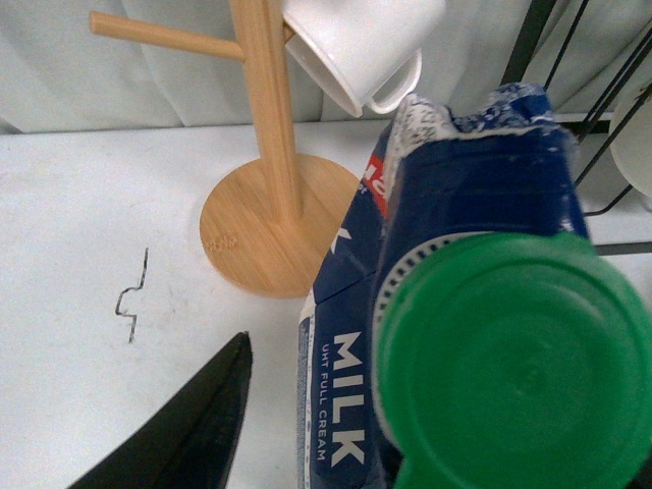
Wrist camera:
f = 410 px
Measured sideways from the fingers, the position of the green cap at (514,357) is 13 mm to the right.
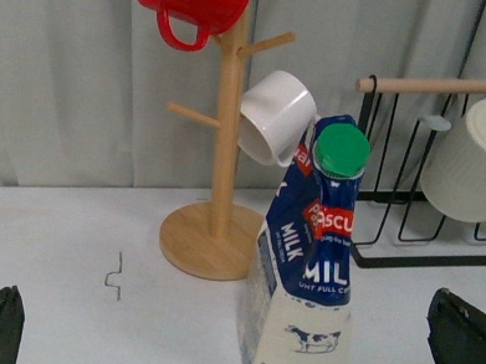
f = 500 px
Measured sideways from the fingers, the position of the milk at (307,273) is 75 mm to the right.
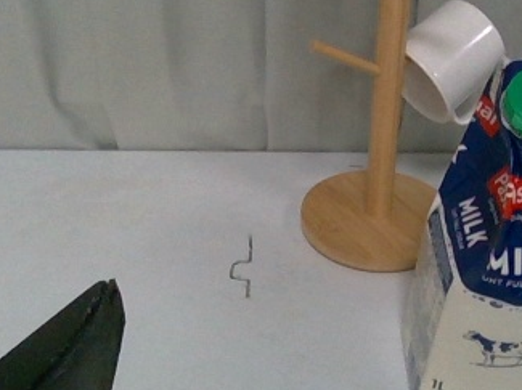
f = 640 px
Measured sideways from the fingers, the position of the milk at (484,270) is 72 mm to the right.
